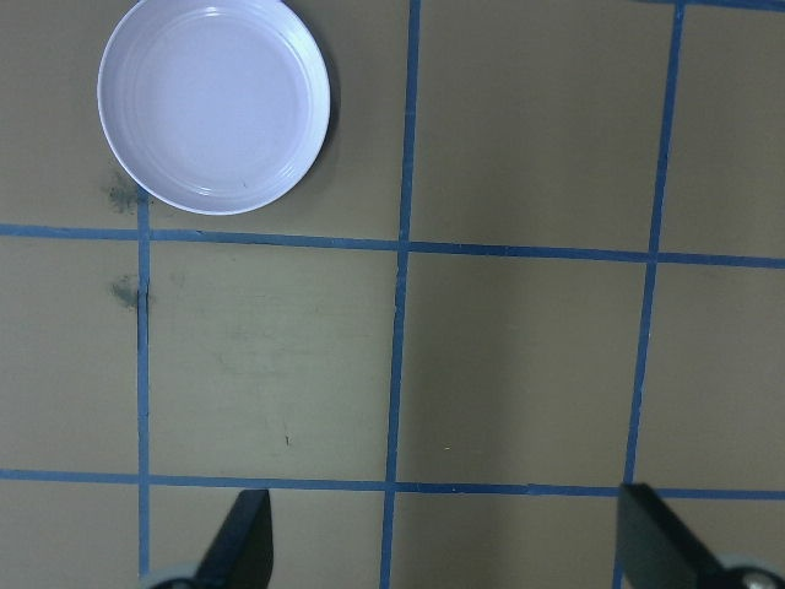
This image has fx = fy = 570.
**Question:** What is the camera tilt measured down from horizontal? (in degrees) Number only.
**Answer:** 83

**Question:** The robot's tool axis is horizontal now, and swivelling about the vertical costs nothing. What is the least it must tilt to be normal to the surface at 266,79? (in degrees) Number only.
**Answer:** 89

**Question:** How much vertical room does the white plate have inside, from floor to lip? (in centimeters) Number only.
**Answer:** 2.0

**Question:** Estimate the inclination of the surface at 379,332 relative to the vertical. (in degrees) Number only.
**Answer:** 90

